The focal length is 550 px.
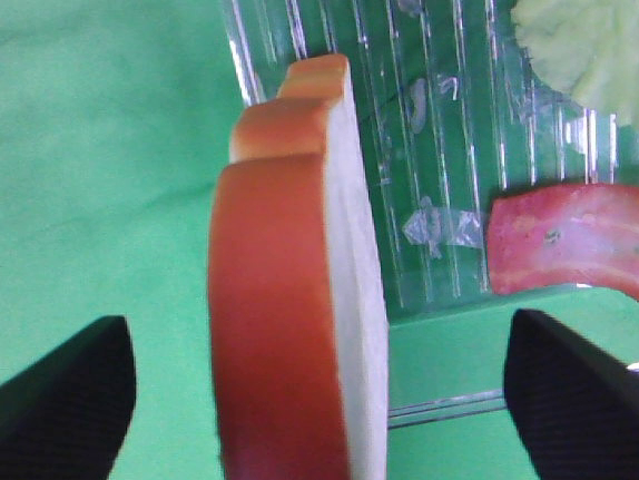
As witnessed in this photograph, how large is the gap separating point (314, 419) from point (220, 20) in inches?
5.76

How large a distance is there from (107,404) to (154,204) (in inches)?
4.44

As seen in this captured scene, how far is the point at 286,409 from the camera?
0.08 metres

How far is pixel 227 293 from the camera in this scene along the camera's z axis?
0.267ft

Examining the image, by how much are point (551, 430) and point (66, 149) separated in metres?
0.18

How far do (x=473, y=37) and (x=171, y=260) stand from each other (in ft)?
0.46

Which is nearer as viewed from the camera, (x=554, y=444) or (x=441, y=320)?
(x=554, y=444)

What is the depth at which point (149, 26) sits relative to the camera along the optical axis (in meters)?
0.18

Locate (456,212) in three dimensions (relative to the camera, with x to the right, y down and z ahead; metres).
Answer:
(0.054, -0.011, 0.214)

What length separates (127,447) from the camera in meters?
0.25

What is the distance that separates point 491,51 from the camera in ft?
0.63

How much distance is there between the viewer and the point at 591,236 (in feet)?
0.70

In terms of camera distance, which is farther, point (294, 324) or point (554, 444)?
point (554, 444)

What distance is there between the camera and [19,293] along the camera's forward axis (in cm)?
22.1

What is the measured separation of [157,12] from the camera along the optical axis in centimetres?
18.2

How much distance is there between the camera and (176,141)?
0.20m

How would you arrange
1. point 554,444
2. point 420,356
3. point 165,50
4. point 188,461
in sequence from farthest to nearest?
1. point 188,461
2. point 420,356
3. point 165,50
4. point 554,444

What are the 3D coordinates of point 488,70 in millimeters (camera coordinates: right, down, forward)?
(60, -60, 194)

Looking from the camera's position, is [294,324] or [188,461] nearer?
[294,324]

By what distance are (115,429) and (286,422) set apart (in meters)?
0.05

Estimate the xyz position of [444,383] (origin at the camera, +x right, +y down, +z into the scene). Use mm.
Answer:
(44, 51, 199)

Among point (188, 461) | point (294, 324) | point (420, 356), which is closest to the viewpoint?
point (294, 324)

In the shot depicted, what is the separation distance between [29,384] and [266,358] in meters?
0.04
